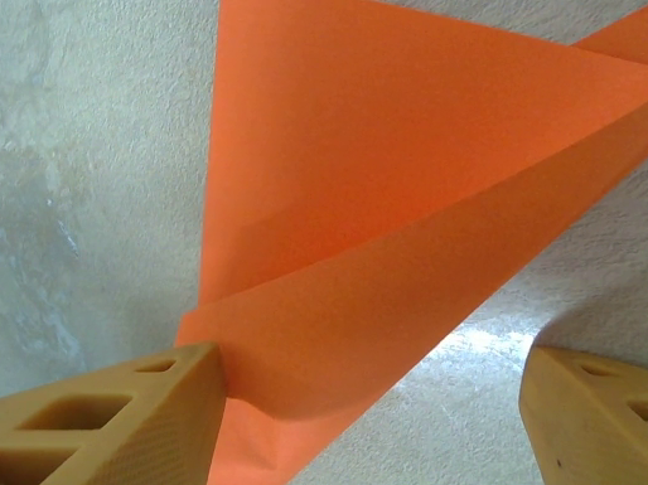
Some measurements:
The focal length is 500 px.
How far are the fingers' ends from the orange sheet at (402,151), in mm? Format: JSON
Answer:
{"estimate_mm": 41}
